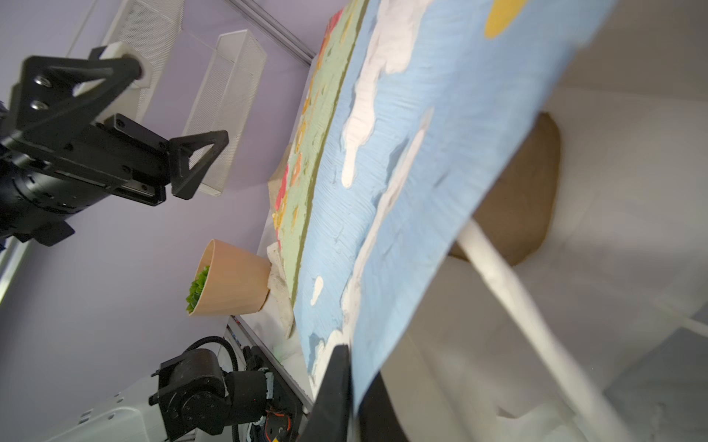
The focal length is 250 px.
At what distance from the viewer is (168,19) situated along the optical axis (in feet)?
1.722

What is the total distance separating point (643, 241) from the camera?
14.2 cm

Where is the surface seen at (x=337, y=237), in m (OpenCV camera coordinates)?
(-0.006, 0.011, 0.120)

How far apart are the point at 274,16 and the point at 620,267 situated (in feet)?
2.806

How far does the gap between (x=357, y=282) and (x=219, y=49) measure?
0.717 meters

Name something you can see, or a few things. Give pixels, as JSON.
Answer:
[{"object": "white handle", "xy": [517, 306]}, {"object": "bag", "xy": [421, 153]}]

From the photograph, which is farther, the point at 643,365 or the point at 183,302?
the point at 183,302

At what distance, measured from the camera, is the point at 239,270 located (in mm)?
464

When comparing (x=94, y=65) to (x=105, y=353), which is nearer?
(x=94, y=65)

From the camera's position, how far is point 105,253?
50.5cm

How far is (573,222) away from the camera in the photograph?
16.8 cm

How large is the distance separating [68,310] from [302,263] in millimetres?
618

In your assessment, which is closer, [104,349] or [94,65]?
[94,65]

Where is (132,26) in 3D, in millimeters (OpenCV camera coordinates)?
(-446, -360, 507)

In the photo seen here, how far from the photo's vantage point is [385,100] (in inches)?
4.10

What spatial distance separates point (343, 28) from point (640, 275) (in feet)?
0.769

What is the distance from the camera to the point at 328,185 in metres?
0.142

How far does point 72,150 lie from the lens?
184 mm
